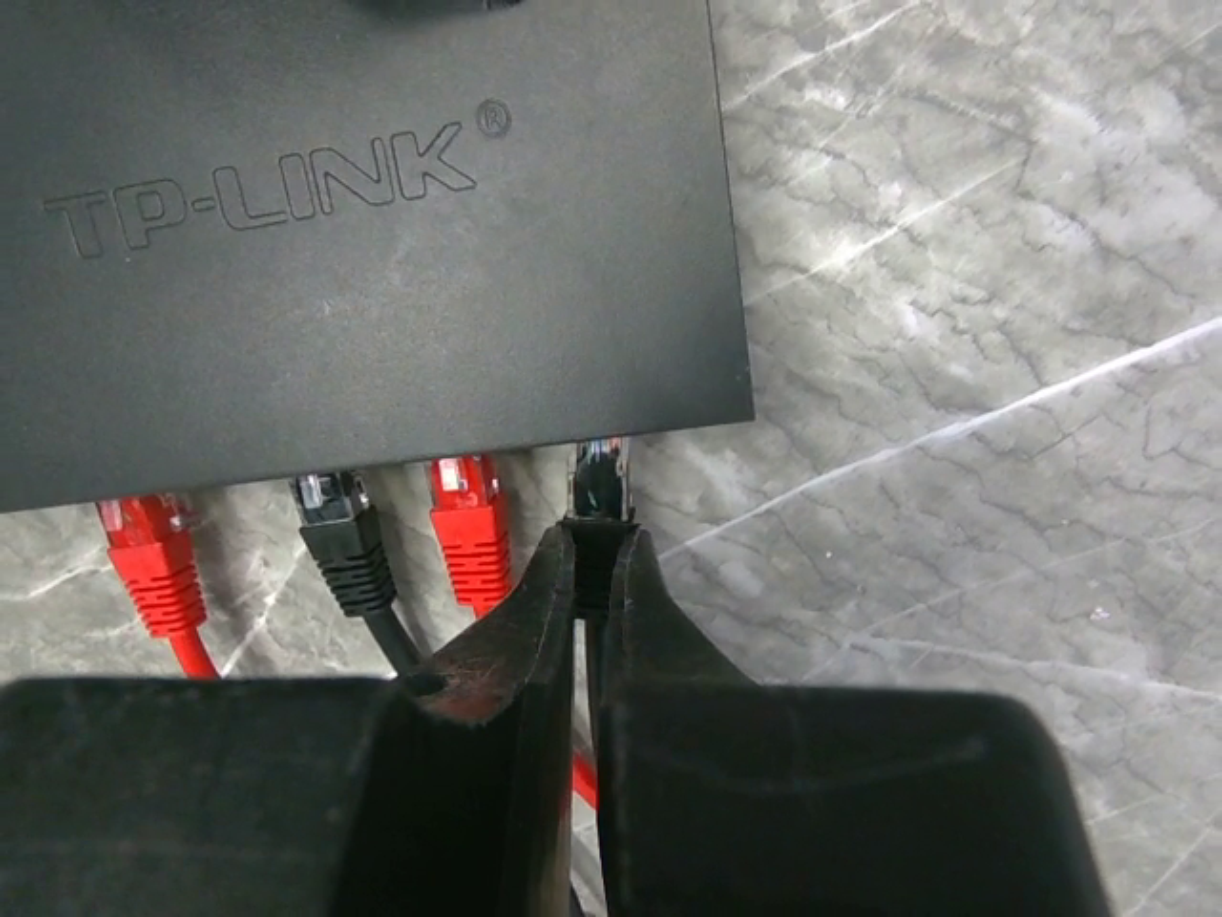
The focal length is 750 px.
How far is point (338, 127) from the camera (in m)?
0.12
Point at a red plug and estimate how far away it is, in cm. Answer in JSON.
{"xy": [146, 526], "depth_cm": 15.8}
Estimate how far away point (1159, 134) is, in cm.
13.0
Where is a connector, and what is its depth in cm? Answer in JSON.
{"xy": [468, 501], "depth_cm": 14.4}
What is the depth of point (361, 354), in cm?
12.8
